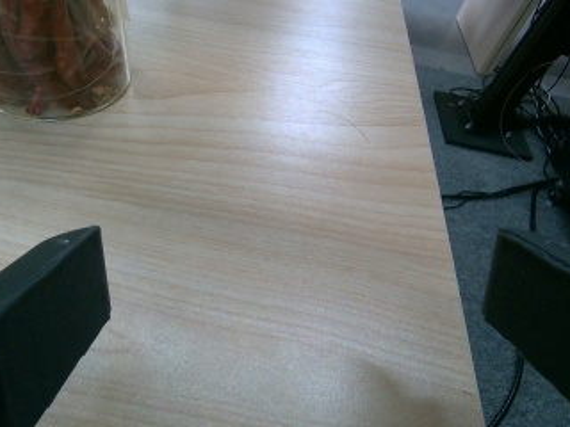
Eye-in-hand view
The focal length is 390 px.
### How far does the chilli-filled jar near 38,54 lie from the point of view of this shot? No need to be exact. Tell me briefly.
The chilli-filled jar near 38,54 is at a depth of 14 centimeters.

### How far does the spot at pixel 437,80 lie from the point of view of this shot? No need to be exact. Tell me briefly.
The spot at pixel 437,80 is at a depth of 158 centimeters.

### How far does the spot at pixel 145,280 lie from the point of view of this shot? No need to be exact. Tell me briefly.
The spot at pixel 145,280 is at a depth of 12 centimeters.

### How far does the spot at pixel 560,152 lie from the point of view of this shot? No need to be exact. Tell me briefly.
The spot at pixel 560,152 is at a depth of 120 centimeters.

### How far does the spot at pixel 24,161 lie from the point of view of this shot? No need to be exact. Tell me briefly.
The spot at pixel 24,161 is at a depth of 14 centimeters.

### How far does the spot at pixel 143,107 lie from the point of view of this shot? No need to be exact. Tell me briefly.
The spot at pixel 143,107 is at a depth of 17 centimeters.

